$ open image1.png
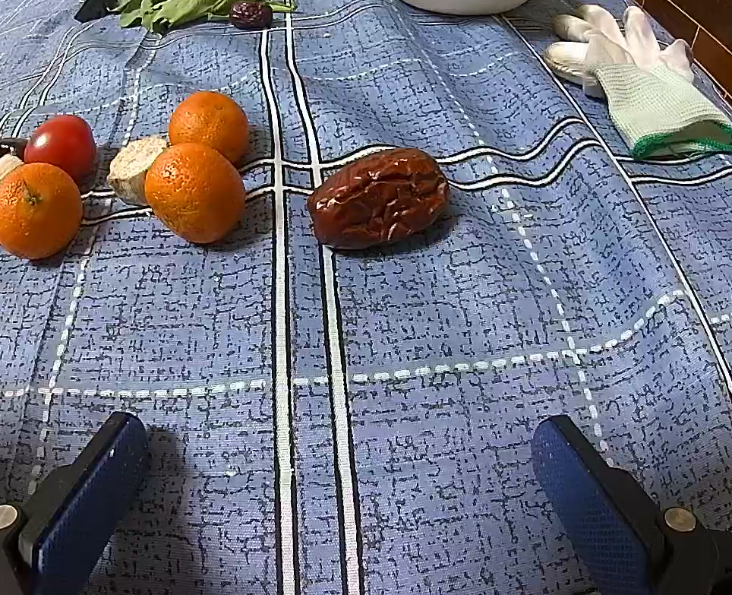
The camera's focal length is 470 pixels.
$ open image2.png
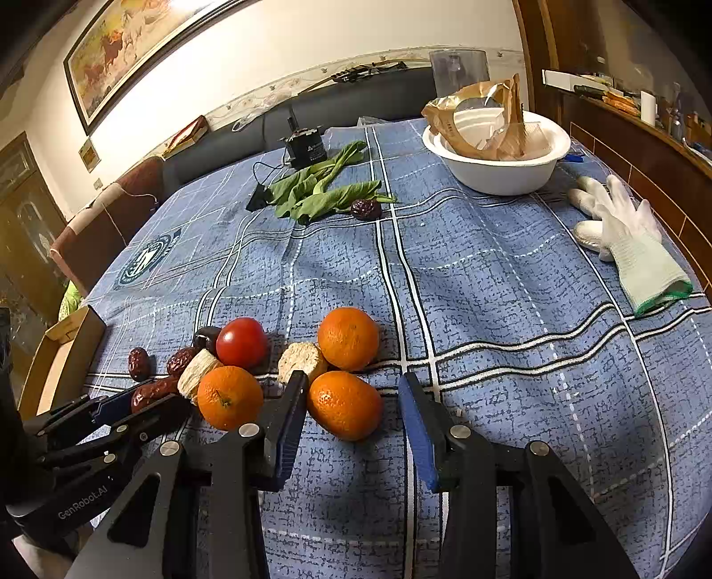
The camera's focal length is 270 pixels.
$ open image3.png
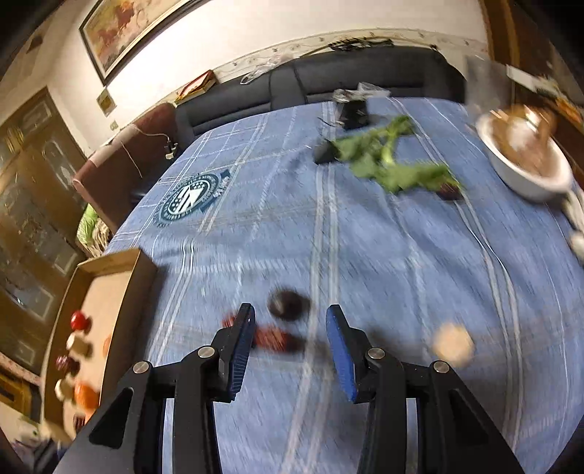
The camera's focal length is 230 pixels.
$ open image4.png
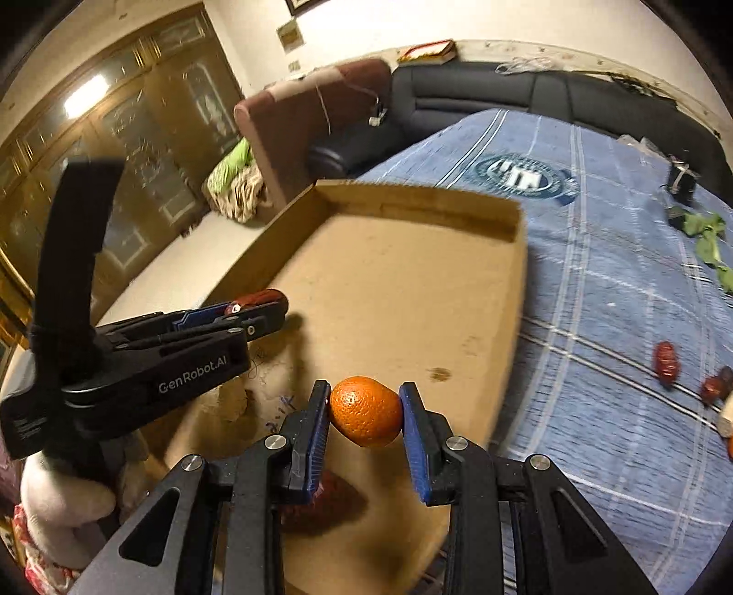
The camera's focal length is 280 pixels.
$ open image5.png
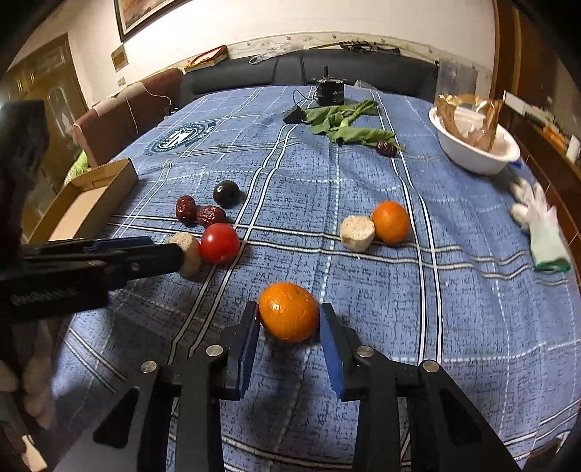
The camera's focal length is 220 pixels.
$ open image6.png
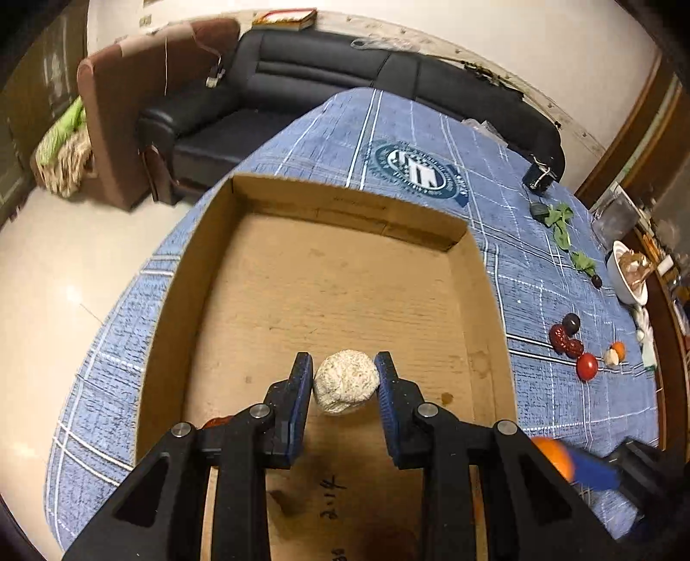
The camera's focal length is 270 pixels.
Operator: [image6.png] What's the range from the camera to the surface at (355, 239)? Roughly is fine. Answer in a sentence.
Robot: The distance between the lens and the surface at (355, 239) is 216 mm.
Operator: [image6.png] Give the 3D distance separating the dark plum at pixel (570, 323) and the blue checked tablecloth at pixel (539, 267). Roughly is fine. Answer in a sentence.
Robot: Measured in 3D, the distance from the dark plum at pixel (570, 323) to the blue checked tablecloth at pixel (539, 267) is 87 mm.
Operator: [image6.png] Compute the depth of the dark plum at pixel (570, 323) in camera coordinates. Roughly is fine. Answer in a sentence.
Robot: The camera's distance to the dark plum at pixel (570, 323) comes out to 225 mm.
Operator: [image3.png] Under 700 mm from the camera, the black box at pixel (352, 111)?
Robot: yes
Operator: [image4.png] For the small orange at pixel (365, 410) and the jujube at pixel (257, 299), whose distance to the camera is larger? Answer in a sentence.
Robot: Between the jujube at pixel (257, 299) and the small orange at pixel (365, 410), the one that lies farther from the camera is the jujube.
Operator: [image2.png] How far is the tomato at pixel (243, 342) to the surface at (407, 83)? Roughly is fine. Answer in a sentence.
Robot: The direct distance between the tomato at pixel (243, 342) and the surface at (407, 83) works out to 1248 mm.
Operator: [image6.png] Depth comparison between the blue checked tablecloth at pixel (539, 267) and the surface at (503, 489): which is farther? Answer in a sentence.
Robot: Of the blue checked tablecloth at pixel (539, 267) and the surface at (503, 489), the one with the larger depth is the blue checked tablecloth at pixel (539, 267).
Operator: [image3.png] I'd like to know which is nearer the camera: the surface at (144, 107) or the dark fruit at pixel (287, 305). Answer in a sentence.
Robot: Of the two, the surface at (144, 107) and the dark fruit at pixel (287, 305), the one nearest the camera is the dark fruit at pixel (287, 305).
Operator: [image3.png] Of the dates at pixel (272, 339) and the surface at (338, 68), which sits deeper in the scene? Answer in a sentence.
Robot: Between the dates at pixel (272, 339) and the surface at (338, 68), the object deeper in the scene is the surface at (338, 68).
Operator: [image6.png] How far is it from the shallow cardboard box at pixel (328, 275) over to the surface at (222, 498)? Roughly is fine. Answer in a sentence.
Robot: The actual distance between the shallow cardboard box at pixel (328, 275) and the surface at (222, 498) is close to 161 mm.
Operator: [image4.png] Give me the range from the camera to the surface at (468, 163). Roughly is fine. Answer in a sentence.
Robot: The surface at (468, 163) appears at a camera distance of 316 mm.
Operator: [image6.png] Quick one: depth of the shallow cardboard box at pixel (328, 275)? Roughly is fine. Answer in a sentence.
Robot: The shallow cardboard box at pixel (328, 275) sits 191 mm from the camera.
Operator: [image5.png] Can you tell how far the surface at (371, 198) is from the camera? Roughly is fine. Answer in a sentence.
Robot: In camera coordinates, the surface at (371, 198) has a depth of 191 mm.
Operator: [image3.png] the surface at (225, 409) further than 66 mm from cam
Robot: yes
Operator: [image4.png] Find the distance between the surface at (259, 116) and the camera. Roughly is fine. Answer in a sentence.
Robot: Seen from the camera, the surface at (259, 116) lies at a depth of 1024 mm.
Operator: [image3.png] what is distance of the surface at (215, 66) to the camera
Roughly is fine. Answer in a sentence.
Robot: The distance between the lens and the surface at (215, 66) is 1112 mm.
